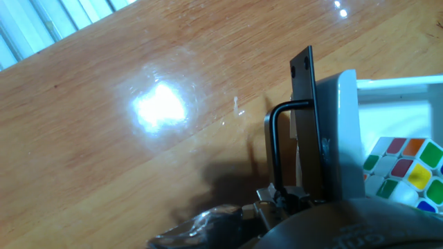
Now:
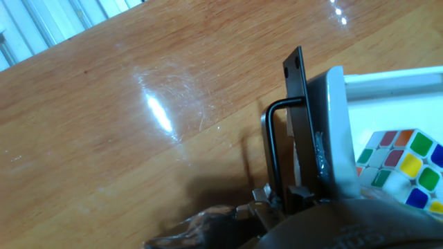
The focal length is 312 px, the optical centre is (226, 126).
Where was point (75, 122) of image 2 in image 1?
[46, 138]
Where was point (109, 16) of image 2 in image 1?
[79, 27]
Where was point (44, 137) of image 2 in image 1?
[15, 154]
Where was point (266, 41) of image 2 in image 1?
[242, 49]
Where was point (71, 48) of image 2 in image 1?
[40, 62]
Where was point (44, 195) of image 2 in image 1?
[17, 212]
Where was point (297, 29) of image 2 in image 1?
[276, 36]
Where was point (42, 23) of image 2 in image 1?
[11, 37]
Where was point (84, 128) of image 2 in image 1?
[55, 144]
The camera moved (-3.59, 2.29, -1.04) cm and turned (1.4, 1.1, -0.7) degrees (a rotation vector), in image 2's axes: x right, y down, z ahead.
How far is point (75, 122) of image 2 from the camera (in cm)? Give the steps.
Match in image 1: (46, 138)
Lens distortion: small
With the camera's turn undone = (46, 138) rotated by (-1.4, -1.1, 0.7) degrees = (38, 144)
Shift in x = 38 - 75 = -37 px
Pixels from centre = 38 - 226 = -188 px
Depth = (focal length · move right - pixels from centre · move ahead) / shift = (312 · (-3.59) - (-188) · (-1.04)) / (-37) = (-1120.08 - 195.52) / (-37) = -1315.6 / (-37) = 35.6 cm
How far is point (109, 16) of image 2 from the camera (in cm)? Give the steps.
Match in image 1: (79, 27)
Lens distortion: small
With the camera's turn undone = (79, 27) rotated by (-1.4, -1.1, 0.7) degrees = (74, 33)
Shift in x = 74 - 109 = -35 px
Pixels from centre = 74 - 226 = -152 px
Depth = (focal length · move right - pixels from centre · move ahead) / shift = (312 · (-3.59) - (-152) · (-1.04)) / (-35) = (-1120.08 - 158.08) / (-35) = -1278.16 / (-35) = 36.5 cm
